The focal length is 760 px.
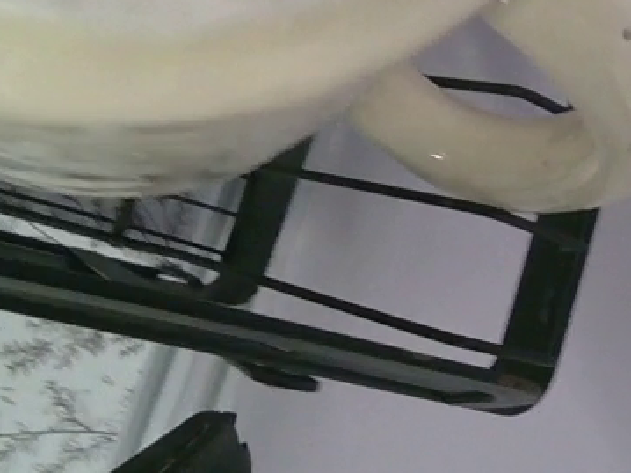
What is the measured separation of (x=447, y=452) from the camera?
265mm

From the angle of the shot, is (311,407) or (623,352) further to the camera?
(311,407)

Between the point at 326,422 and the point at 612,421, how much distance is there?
0.158 metres

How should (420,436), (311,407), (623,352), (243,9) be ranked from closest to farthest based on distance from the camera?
1. (243,9)
2. (623,352)
3. (420,436)
4. (311,407)

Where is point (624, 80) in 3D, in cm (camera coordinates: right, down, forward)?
(3.9, -2.0, 8.9)

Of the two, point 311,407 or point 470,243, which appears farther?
point 311,407

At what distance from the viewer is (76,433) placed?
361 mm

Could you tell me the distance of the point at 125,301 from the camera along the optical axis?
0.417 feet

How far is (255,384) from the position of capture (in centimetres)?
40.2

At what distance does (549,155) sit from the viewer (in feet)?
0.356

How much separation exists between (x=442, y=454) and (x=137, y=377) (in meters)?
0.158

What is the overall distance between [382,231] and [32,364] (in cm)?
15.7

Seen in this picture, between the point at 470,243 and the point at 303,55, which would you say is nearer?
the point at 303,55

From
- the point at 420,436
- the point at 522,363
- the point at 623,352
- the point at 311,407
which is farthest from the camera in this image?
the point at 311,407

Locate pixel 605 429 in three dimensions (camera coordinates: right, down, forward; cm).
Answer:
(8.3, 5.6, 20.9)

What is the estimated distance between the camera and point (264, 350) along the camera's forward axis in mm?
137

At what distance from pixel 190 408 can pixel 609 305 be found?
221 millimetres

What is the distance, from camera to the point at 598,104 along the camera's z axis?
0.092 metres

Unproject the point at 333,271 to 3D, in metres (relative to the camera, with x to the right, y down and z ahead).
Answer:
(0.010, 0.017, 0.385)

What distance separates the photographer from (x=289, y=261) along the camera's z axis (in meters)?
0.426

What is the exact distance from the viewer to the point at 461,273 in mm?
298
